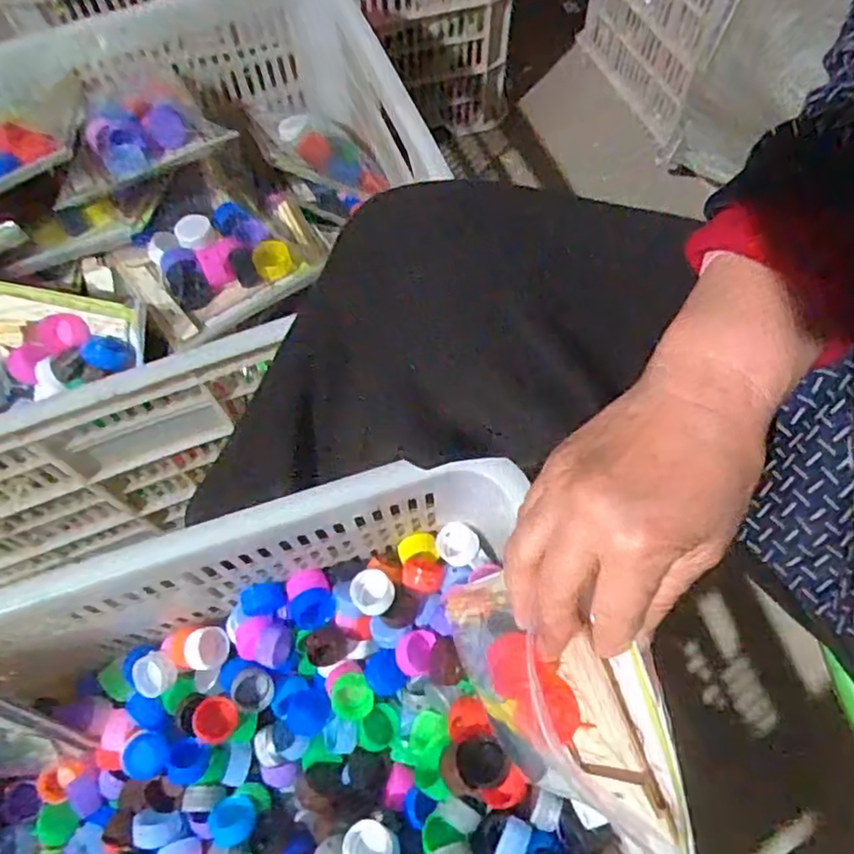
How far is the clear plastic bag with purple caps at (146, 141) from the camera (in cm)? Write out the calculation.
Edges: (54, 208), (237, 134)
Real size: about 17.1 cm
Size in pixels = sqrt((237 - 54)^2 + (208 - 134)^2) = 197 px
Focal length: about 660 px
Depth = focal length * real size / size in pixels = 660 * 17.1 / 197 = 57.3 cm
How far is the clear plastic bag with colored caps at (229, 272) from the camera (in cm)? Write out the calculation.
Edges: (136, 300), (301, 210)
Real size: about 17.0 cm
Size in pixels = sqrt((301 - 136)^2 + (300 - 210)^2) = 188 px
Depth = focal length * real size / size in pixels = 660 * 17.0 / 188 = 59.7 cm
